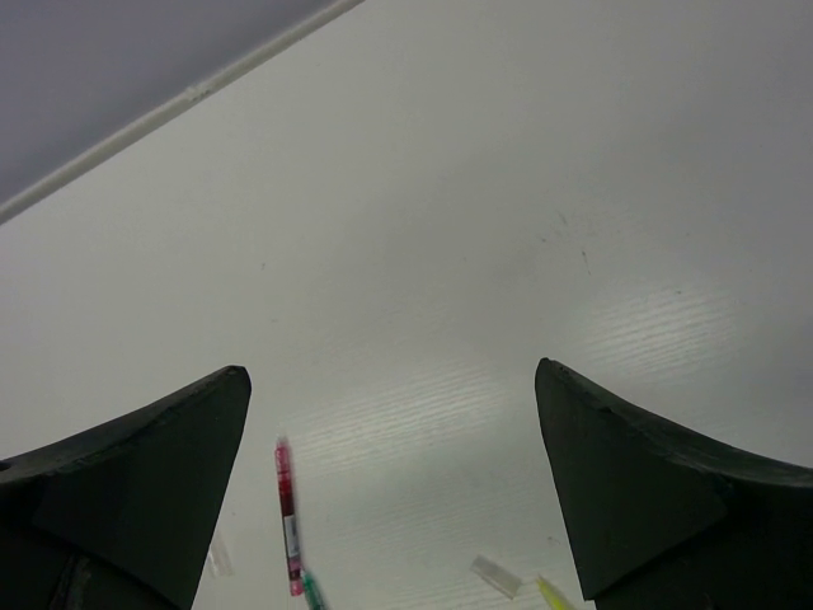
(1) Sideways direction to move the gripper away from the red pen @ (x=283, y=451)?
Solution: right
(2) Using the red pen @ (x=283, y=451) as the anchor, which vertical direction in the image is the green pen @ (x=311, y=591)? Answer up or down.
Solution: down
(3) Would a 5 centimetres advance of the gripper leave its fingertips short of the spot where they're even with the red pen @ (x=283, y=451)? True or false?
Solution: true
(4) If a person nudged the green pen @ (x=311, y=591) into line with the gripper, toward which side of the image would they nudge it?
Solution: right
